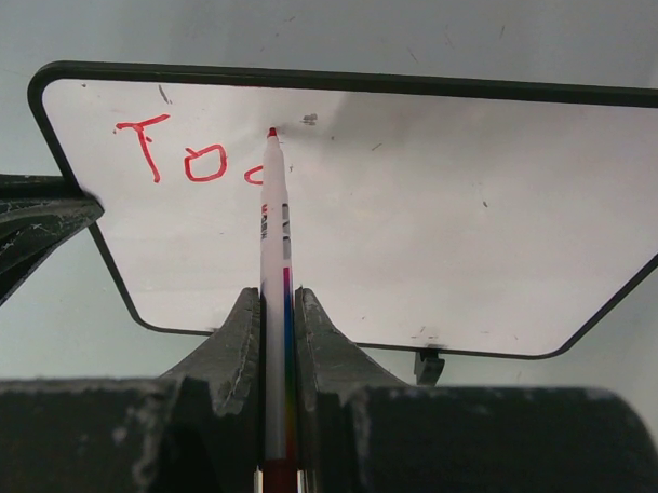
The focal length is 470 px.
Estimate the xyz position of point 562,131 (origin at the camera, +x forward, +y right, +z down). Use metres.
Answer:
(0.189, 0.090, -0.045)

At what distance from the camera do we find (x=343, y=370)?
83mm

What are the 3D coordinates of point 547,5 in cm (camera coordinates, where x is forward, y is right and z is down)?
(35.5, 15.9, -17.7)

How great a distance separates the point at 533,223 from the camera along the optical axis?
0.763 feet

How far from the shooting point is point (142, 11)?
1.127 ft

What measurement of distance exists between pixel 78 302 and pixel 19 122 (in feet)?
0.494

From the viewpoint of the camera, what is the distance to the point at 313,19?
13.74 inches

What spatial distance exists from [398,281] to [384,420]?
0.241 metres

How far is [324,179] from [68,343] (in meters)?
0.265

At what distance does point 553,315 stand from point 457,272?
0.251 ft

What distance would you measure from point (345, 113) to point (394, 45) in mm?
200

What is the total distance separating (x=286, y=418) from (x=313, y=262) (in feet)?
0.546

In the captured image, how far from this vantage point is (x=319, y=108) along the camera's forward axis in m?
0.181

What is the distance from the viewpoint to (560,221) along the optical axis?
230 mm

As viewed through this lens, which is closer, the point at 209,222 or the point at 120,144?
the point at 120,144

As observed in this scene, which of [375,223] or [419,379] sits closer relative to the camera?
[375,223]

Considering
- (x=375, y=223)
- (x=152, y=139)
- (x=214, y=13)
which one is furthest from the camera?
(x=214, y=13)

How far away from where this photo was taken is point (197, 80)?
0.172 metres

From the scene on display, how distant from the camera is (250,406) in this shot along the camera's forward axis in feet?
0.257

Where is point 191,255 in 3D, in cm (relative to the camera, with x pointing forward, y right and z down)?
(26.0, -7.9, 0.5)

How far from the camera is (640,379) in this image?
364 millimetres

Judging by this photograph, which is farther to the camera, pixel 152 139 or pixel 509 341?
pixel 509 341

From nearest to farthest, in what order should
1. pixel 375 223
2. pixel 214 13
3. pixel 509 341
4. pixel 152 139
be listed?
pixel 152 139 < pixel 375 223 < pixel 509 341 < pixel 214 13
